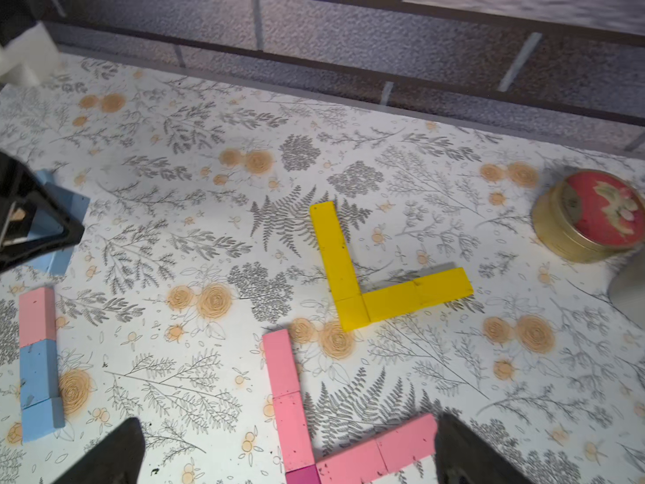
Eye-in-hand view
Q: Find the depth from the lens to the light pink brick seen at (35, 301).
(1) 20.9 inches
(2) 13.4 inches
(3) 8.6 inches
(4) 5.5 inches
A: 2
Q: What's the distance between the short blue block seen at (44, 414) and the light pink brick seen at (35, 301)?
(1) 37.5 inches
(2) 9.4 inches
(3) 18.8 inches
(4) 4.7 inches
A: 4
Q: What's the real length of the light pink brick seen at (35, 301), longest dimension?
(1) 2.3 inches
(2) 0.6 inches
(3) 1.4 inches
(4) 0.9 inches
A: 1
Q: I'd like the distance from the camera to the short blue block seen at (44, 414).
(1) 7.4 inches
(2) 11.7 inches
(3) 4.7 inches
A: 2
